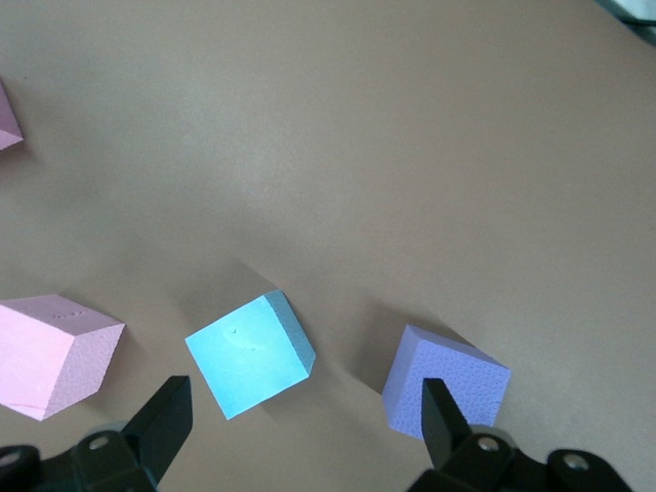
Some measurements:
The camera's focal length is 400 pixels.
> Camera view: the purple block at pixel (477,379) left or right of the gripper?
right
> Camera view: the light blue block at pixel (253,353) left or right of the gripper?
left
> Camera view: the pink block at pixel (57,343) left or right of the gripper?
left
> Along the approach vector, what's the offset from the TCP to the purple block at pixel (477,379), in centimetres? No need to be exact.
about 8 centimetres
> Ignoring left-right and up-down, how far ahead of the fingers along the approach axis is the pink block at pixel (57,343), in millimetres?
about 95 millimetres
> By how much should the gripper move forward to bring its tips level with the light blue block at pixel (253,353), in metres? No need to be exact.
about 0.09 metres
